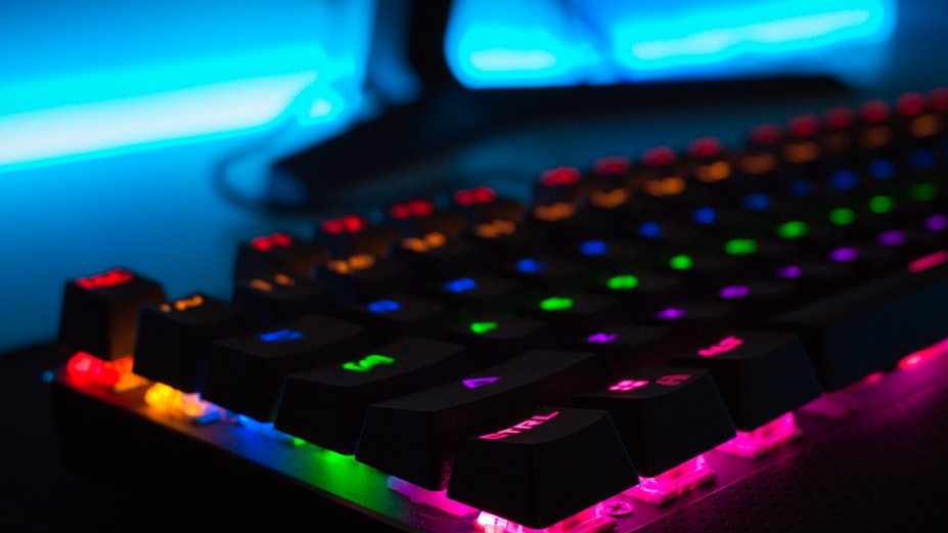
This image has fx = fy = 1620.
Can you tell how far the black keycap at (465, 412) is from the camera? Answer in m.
0.205
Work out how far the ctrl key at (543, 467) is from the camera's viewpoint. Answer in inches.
7.4
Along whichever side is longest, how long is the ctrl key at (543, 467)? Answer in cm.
2.2
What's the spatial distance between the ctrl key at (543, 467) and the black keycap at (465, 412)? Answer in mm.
20
